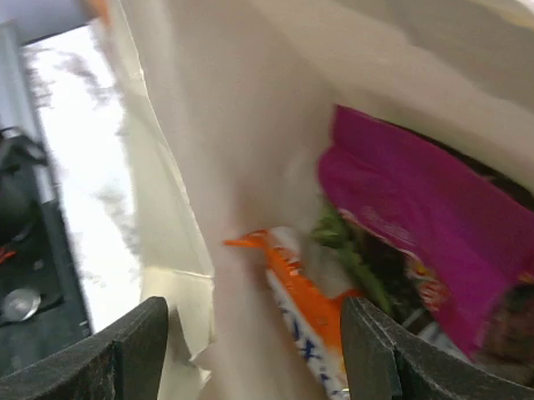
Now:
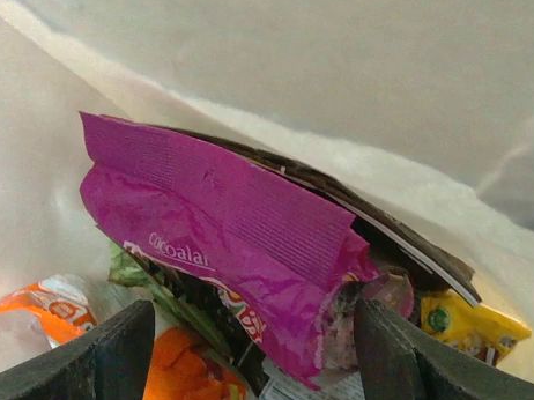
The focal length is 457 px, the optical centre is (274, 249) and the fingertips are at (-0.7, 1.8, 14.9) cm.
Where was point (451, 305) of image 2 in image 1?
out of view
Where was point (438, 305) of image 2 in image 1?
out of view
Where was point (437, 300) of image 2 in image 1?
out of view
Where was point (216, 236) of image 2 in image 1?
[424, 220]
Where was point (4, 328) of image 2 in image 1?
[240, 260]
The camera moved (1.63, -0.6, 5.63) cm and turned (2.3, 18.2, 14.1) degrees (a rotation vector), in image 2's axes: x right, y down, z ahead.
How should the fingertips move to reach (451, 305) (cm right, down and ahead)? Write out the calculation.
Match in image 1: out of view, so can't triangulate
Estimated depth ≈ 26.3 cm
Right of the camera = (x - centre x) · depth / focal length = (451 - 274) · 26.3 / 457 = 10.2 cm
Down from the camera = (y - centre y) · depth / focal length = (305 - 249) · 26.3 / 457 = 3.2 cm
Offset = (right, down, depth) - fingertips = (10.2, 3.2, 26.3) - (-0.7, 1.8, 14.9) = (10.9, 1.4, 11.4) cm
If I closed now, would that point be between the fingertips? no
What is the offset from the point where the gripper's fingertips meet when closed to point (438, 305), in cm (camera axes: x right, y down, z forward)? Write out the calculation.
Match in image 1: out of view, so can't triangulate
Estimated depth ≈ 26.5 cm
Right of the camera = (x - centre x) · depth / focal length = (438 - 274) · 26.5 / 457 = 9.5 cm
Down from the camera = (y - centre y) · depth / focal length = (305 - 249) · 26.5 / 457 = 3.2 cm
Offset = (right, down, depth) - fingertips = (9.5, 3.2, 26.5) - (-0.7, 1.8, 14.9) = (10.2, 1.4, 11.6) cm
If I closed now, would that point be between the fingertips? no
